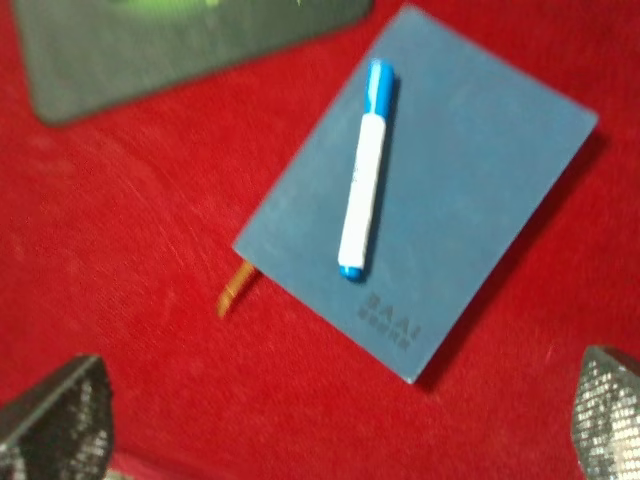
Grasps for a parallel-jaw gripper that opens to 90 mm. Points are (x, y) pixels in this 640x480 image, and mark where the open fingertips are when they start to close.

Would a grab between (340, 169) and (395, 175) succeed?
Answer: Yes

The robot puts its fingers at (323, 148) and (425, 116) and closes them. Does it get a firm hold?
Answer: Yes

